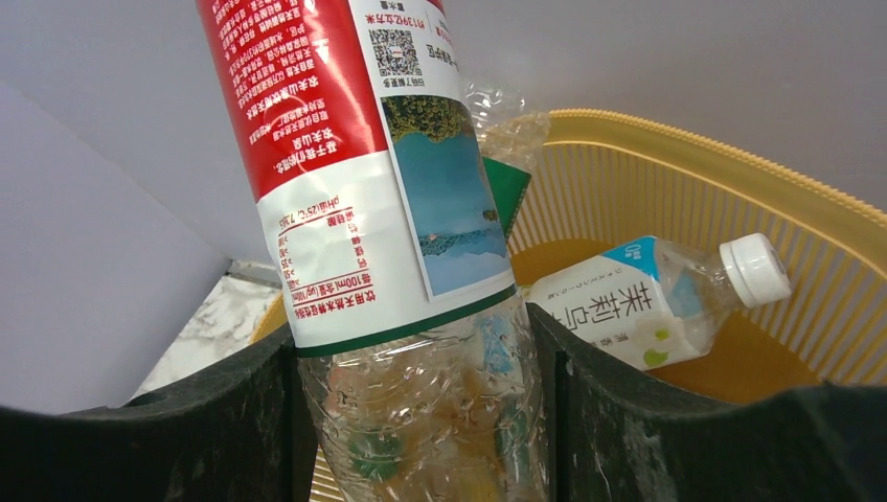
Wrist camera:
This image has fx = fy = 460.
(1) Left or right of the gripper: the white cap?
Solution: right
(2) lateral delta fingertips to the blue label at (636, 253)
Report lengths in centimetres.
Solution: 9.4 centimetres to the right
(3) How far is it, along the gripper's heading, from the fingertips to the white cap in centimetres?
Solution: approx. 3.1 centimetres
